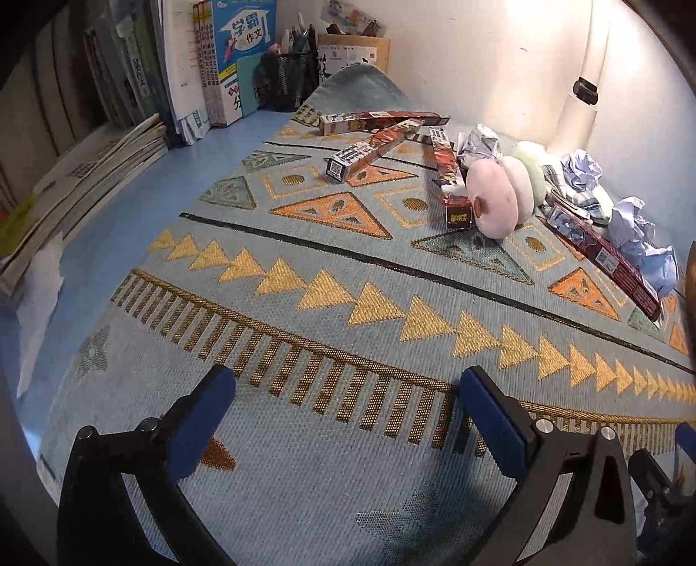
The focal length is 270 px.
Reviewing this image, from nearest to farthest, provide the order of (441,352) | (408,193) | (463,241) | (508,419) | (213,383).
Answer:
(508,419) → (213,383) → (441,352) → (463,241) → (408,193)

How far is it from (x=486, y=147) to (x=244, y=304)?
0.204 meters

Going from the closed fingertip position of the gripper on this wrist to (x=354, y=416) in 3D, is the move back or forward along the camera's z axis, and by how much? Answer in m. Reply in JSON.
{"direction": "back", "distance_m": 0.031}

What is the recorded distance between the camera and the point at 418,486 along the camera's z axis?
0.267 ft

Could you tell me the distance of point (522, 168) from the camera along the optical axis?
14.4 centimetres

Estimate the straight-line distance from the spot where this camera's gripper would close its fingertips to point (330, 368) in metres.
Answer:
0.020

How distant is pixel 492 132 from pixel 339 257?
159 millimetres

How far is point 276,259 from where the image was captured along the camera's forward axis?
14.7 cm

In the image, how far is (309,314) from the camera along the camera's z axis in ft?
0.416

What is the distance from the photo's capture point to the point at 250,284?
137mm

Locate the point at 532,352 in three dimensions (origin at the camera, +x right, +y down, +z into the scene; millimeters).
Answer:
(98, 32, 112)

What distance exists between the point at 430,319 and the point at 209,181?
0.212 meters

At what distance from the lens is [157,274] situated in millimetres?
141

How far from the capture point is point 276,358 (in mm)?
114

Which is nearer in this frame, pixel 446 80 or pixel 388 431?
pixel 388 431

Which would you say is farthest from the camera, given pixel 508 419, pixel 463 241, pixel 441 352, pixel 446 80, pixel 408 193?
pixel 446 80

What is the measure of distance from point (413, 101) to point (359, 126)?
12.7cm

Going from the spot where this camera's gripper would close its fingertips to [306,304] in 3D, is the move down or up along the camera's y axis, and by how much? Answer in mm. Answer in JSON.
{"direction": "up", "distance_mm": 28}

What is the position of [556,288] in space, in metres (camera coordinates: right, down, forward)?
(0.139, -0.002, 0.136)

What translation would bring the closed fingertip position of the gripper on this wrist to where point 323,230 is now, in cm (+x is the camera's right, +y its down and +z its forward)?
(-1.3, -7.1, 3.0)

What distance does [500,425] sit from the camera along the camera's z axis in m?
0.068

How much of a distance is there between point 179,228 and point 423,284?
0.172 meters

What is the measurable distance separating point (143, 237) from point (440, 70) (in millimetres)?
398

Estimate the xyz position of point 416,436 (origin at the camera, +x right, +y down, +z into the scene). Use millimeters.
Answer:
(29, 59, 94)

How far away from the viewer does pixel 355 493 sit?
0.265 ft

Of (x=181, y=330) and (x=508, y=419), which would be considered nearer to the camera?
(x=508, y=419)

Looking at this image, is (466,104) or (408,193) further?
(466,104)
